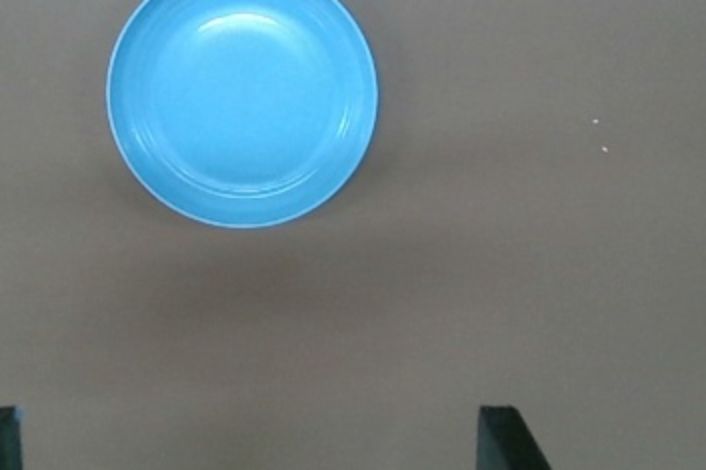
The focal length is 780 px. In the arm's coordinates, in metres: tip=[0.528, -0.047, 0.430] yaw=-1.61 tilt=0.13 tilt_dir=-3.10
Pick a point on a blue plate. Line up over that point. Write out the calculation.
Blue plate: pixel (243, 87)
Where the gripper would land: (279, 90)
Gap right in the picture: about -0.028 m
Gap up in the picture: about 0.004 m
Picture right, in the arm's axes = (cos(yaw), sin(yaw)) = (cos(-1.61), sin(-1.61)) = (-0.039, -0.999)
Picture up, in the arm's axes = (-sin(yaw), cos(yaw)) = (0.999, -0.039)
Move = gap right * picture right + gap up * picture up = -0.028 * (-0.039, -0.999) + 0.004 * (0.999, -0.039) = (0.005, 0.028) m
Target = tip + move = (0.528, -0.047) + (0.005, 0.028) = (0.533, -0.019) m
Length of the move = sqrt(0.005^2 + 0.028^2) = 0.028 m
Lined up to begin with (within 0.02 m)? 0.028 >= 0.02, so no
